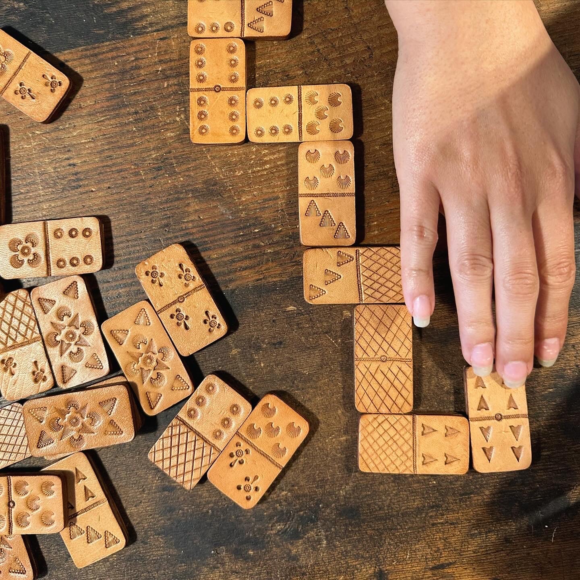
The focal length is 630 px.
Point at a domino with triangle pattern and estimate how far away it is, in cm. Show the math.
Position in the image: (80, 420)
Edges: (26, 431), (132, 407)
Apparent span = sqrt((132 - 26)**2 + (431 - 407)**2) = 109 px
Physical span ~ 4.8 cm
Distance from the camera = focal length * physical span / apparent span = 630 * 4.8 / 109 = 27.7 cm
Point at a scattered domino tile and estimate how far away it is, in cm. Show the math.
Position in the image: (88, 514)
Edges: (73, 454), (100, 559)
Apparent span = sqrt((100 - 73)**2 + (559 - 454)**2) = 108 px
Physical span ~ 4.8 cm
Distance from the camera = focal length * physical span / apparent span = 630 * 4.8 / 108 = 28.0 cm
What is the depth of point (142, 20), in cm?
28.6
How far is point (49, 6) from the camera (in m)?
0.289
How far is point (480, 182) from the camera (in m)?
0.244
